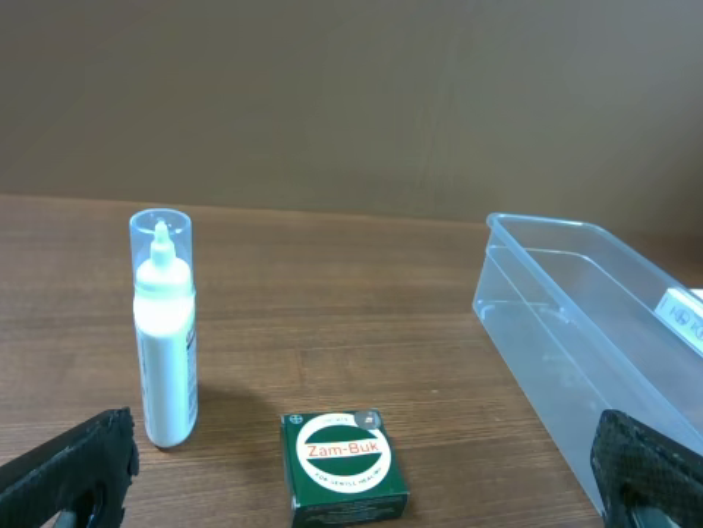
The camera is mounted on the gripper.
EE vertical move in image to aim at the small green Zam-Buk box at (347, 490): Down.
end effector to the small green Zam-Buk box axial: 11 cm.
end effector lateral offset to the small green Zam-Buk box: Left: 1 cm.
